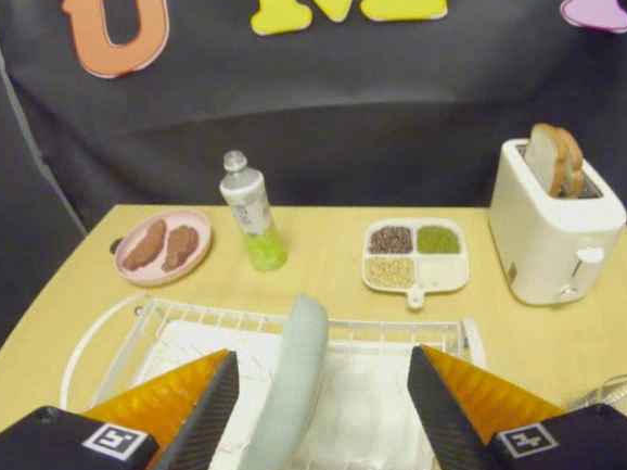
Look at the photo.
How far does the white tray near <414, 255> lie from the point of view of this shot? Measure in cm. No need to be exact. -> Approximately 56 cm.
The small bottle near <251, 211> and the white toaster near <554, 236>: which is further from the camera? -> The small bottle, I'd say.
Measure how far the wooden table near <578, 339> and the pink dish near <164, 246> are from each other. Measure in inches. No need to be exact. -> Straight line: 29 in.
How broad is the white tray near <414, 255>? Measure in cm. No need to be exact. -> Close to 17 cm.
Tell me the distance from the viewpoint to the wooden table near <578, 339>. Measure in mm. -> 368 mm or so.
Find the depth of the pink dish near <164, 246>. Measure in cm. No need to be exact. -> Somewhere near 63 cm.
